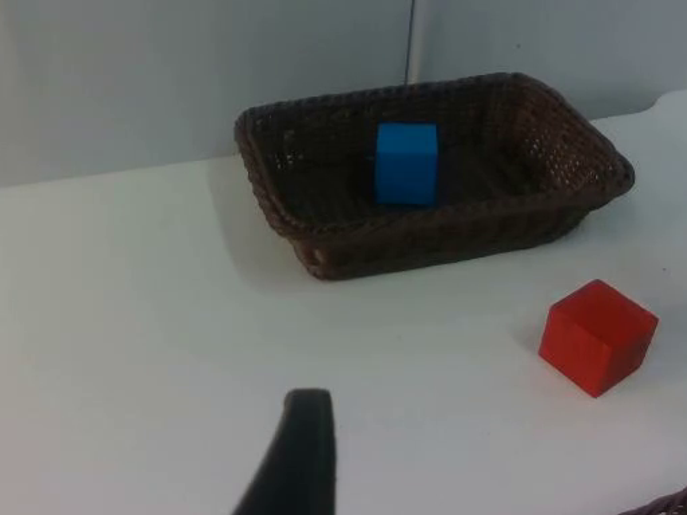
Operator: How broad is the red cube located at (599, 334)?
Options: 7.1 cm | 1.8 cm | 2.8 cm | 4.5 cm
Robot: 7.1 cm
Operator: Measure the straight-line distance from the blue cube located at (407, 150) to the red cube located at (599, 334).
Options: 21.1 cm | 31.5 cm
Robot: 21.1 cm
